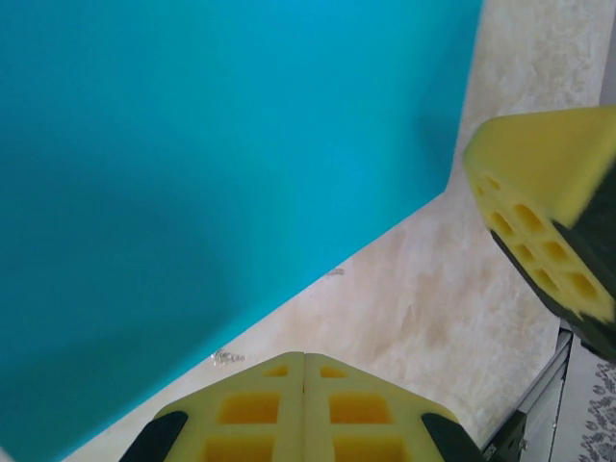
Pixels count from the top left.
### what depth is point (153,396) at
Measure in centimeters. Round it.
11 cm

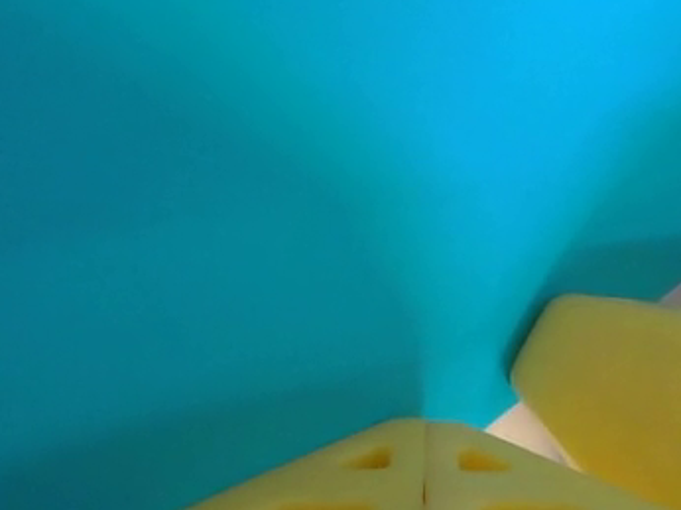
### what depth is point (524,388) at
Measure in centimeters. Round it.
10 cm

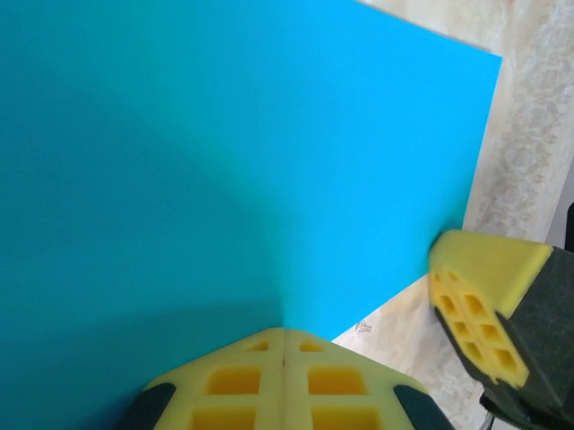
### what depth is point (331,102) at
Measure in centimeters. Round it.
9 cm

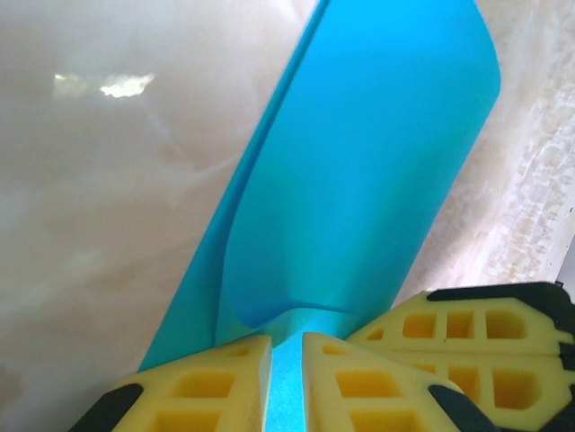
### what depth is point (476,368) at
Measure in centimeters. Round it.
8 cm

